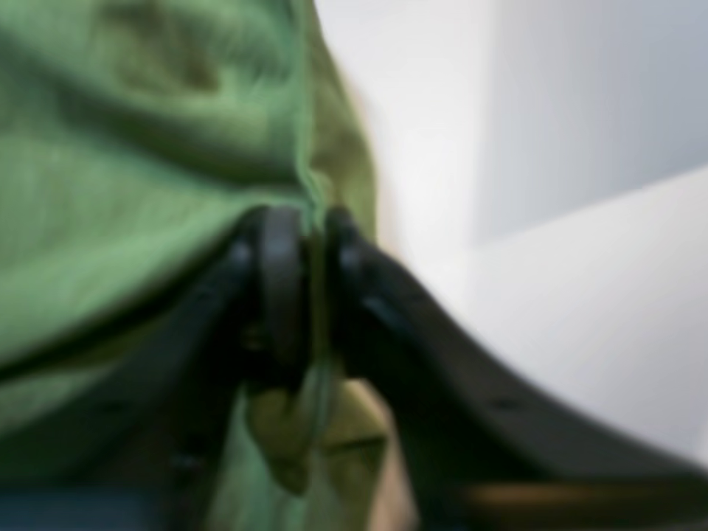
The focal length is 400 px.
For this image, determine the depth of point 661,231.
19.9 centimetres
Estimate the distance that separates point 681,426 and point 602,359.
4.3 centimetres
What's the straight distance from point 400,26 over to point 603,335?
16.3 centimetres
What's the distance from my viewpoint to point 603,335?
18.1 centimetres
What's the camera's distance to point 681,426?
18.1 centimetres
